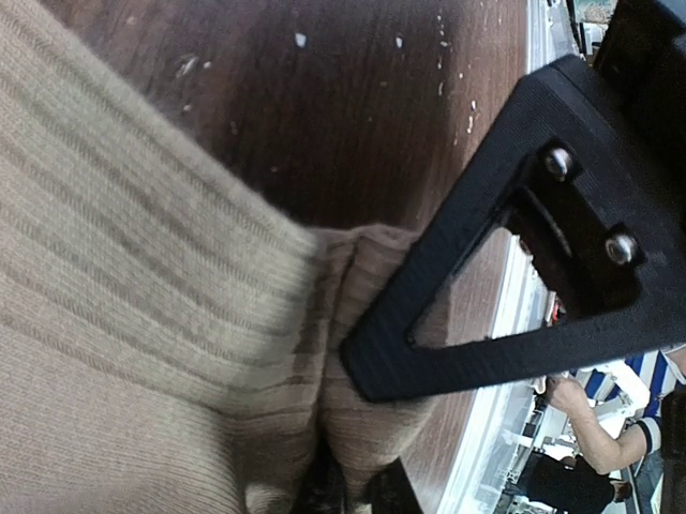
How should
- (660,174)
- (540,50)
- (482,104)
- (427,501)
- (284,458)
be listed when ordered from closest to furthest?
(660,174)
(284,458)
(482,104)
(427,501)
(540,50)

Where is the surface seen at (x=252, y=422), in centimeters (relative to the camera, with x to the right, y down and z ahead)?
(-2.0, 3.1, 6.6)

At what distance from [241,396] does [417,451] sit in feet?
0.41

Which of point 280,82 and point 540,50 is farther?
point 540,50

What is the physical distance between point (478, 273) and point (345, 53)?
0.14 m

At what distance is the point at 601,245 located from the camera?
2.44 inches

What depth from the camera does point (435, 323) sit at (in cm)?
7.6

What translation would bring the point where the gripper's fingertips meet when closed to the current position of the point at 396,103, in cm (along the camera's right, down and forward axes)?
(1.1, -10.0, 0.3)

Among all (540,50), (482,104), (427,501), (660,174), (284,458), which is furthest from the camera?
(540,50)

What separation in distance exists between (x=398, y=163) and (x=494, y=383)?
0.217ft

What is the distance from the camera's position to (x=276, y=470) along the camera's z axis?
0.07 metres

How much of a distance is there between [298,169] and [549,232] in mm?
69

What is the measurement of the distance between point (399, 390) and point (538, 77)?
0.241 feet

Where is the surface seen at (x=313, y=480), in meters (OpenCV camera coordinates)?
(-0.008, 0.046, 0.070)

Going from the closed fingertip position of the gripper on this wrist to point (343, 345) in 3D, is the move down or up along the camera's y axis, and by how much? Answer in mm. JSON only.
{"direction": "up", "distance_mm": 36}

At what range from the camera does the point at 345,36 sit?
0.07 metres

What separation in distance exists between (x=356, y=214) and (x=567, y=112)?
0.06 metres

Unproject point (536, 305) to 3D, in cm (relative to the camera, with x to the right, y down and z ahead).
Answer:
(20.1, 4.1, 35.8)

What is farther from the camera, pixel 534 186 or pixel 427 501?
pixel 427 501

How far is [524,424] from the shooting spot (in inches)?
23.86

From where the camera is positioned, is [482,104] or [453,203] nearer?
[453,203]

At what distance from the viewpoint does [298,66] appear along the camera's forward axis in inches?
2.62

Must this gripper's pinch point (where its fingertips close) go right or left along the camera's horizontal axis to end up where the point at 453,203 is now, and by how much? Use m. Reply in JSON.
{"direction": "right", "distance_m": 0.020}

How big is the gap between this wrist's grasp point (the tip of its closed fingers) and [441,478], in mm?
154

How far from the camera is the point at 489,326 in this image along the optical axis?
21.8cm

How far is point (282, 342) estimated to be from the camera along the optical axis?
6.9 centimetres

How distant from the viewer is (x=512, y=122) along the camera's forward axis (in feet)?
0.22
